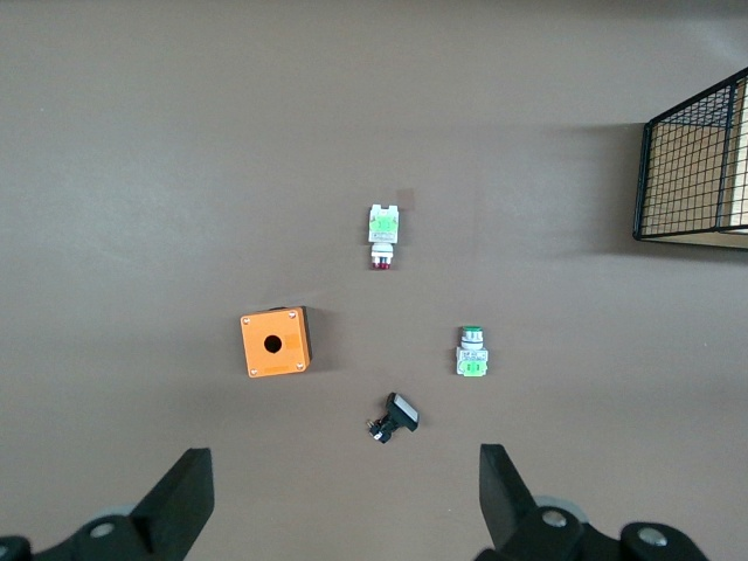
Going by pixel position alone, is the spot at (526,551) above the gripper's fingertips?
no

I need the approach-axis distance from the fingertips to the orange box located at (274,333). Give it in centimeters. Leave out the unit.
39.0

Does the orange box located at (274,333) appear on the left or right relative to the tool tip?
left

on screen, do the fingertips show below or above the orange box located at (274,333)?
below

